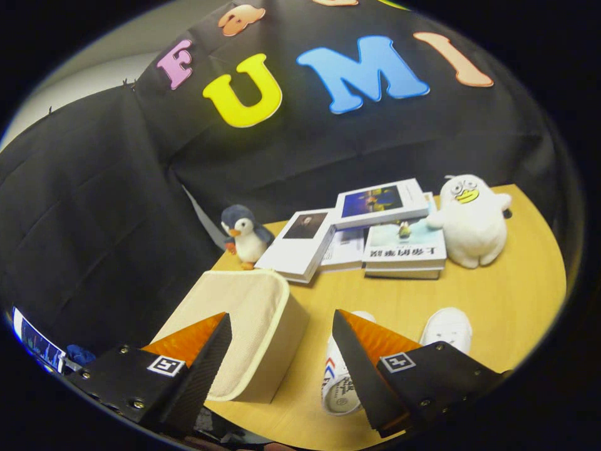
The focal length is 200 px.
- how far apart the spot at pixel column 425, row 188 and the spot at pixel column 282, row 199
A. 41.4 centimeters B. 59.7 centimeters
- B. 59.7 centimeters
- Measure the spot at pixel column 407, row 280 to the spot at pixel column 396, row 158, straight line.
A. 157.3 centimeters B. 46.9 centimeters C. 85.9 centimeters
- B. 46.9 centimeters
- Judging from the image, how far is the spot at pixel column 307, row 99 from the spot at pixel column 276, row 238?
A. 257.5 centimeters B. 120.4 centimeters C. 56.3 centimeters D. 550.3 centimeters
- C. 56.3 centimeters
- What's the camera depth reading for the spot at pixel column 307, row 99?
A. 59.1 centimeters B. 32.9 centimeters
- A. 59.1 centimeters
- Quick one: the spot at pixel column 170, row 246 or the spot at pixel column 407, row 280, which is farther out from the camera?
A. the spot at pixel column 170, row 246 B. the spot at pixel column 407, row 280
- A. the spot at pixel column 170, row 246
- Camera distance of the spot at pixel column 282, row 199?
A. 136.1 centimeters B. 90.4 centimeters
- B. 90.4 centimeters
- Range to the spot at pixel column 396, row 158?
A. 277.8 centimeters B. 61.8 centimeters C. 29.2 centimeters D. 131.1 centimeters
- B. 61.8 centimeters
